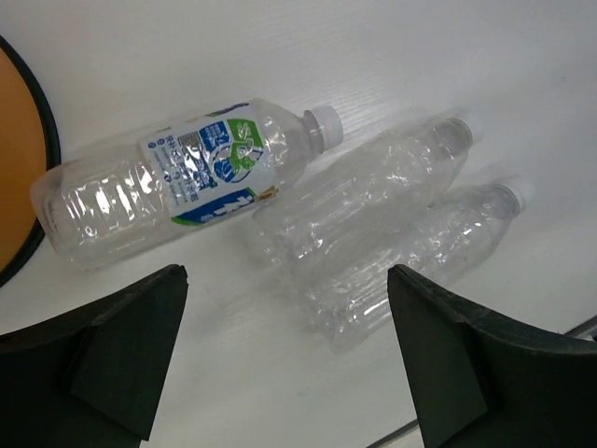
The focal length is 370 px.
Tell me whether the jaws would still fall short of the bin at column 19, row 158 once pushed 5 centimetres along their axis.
yes
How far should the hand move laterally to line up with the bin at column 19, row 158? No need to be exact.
It's 17 centimetres to the left.
